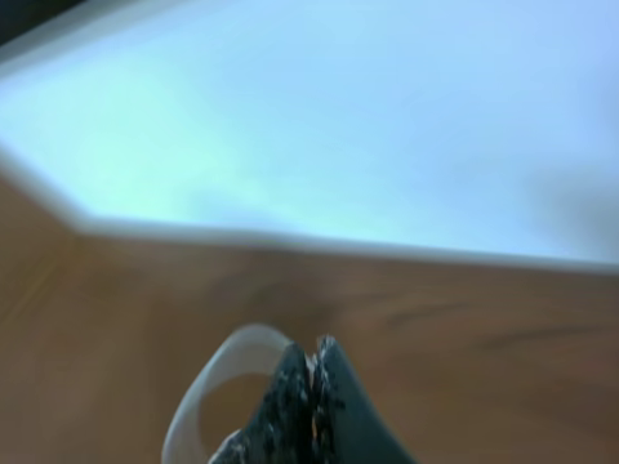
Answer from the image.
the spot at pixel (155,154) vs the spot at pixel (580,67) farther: The spot at pixel (155,154)
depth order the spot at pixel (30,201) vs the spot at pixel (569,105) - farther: The spot at pixel (30,201)
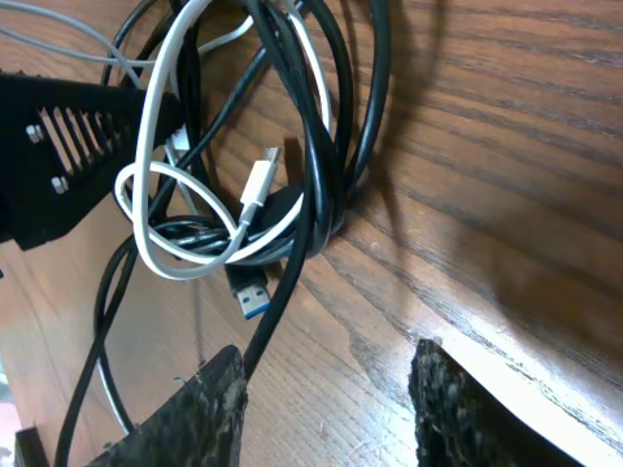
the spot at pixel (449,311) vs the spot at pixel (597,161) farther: The spot at pixel (449,311)
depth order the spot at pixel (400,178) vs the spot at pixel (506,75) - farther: The spot at pixel (400,178)
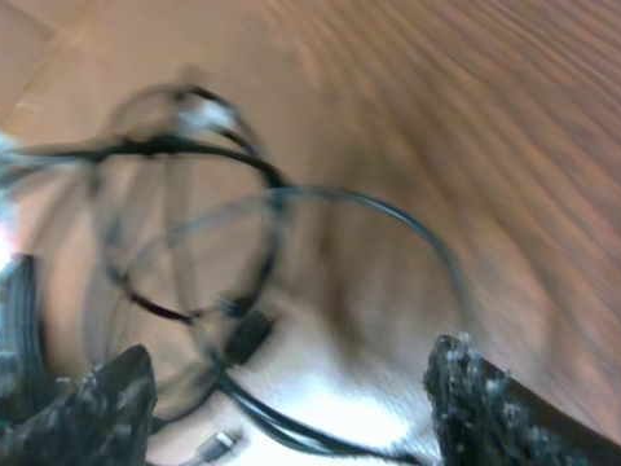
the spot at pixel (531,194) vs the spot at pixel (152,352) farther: The spot at pixel (152,352)
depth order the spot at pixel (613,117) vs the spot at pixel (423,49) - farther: The spot at pixel (423,49)
